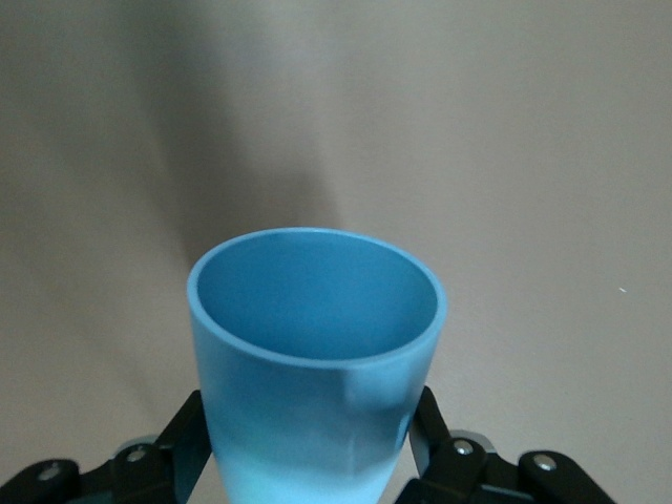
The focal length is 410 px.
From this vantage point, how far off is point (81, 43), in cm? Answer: 21.5
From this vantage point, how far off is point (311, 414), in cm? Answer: 10.7
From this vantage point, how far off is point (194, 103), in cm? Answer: 22.5
